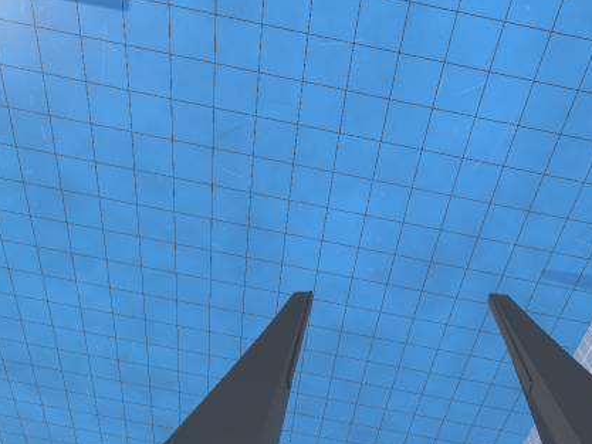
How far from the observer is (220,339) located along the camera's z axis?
0.825ft

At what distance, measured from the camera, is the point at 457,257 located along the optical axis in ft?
0.61

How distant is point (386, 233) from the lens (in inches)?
7.47

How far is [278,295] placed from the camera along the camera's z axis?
225 millimetres

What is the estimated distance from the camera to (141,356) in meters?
0.27

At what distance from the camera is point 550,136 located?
0.15m

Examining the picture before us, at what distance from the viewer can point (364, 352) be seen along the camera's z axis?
0.23m

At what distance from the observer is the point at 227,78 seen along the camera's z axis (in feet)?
0.57

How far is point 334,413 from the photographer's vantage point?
0.858ft
